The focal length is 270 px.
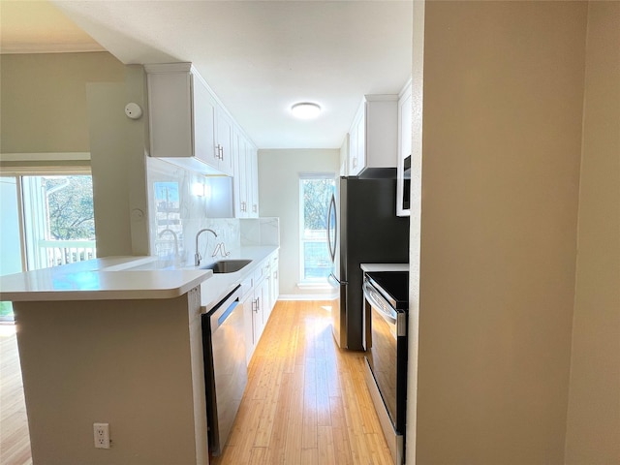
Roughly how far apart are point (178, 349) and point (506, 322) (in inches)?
55.6

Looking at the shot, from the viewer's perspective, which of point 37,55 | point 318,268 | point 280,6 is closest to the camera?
point 280,6

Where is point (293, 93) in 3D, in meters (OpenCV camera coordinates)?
(-0.14, -1.17, 2.24)

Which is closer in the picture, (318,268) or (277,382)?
(277,382)

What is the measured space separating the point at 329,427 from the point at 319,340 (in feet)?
4.00

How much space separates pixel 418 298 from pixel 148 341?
3.87 ft

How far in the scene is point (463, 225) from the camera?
1091 mm

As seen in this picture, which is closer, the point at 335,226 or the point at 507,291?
the point at 507,291

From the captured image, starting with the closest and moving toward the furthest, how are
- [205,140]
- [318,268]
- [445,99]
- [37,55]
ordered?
[445,99] < [205,140] < [37,55] < [318,268]

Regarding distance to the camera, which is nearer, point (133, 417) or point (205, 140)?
point (133, 417)

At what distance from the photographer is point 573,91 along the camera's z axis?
3.43ft

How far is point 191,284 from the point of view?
1.08m

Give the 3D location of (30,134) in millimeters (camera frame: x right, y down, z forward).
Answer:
(-2645, -930, 2525)

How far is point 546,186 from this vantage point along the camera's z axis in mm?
1072

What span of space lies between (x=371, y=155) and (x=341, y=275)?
115 centimetres

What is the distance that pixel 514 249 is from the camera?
109 centimetres

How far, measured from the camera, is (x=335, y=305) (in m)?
2.80

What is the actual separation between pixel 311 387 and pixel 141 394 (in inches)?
51.3

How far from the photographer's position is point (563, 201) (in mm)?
1072

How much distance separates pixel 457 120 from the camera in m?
1.06

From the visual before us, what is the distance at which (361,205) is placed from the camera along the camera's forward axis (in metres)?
2.51

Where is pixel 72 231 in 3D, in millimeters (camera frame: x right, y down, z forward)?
(-2809, -17, 3152)

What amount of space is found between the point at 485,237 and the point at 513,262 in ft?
0.51
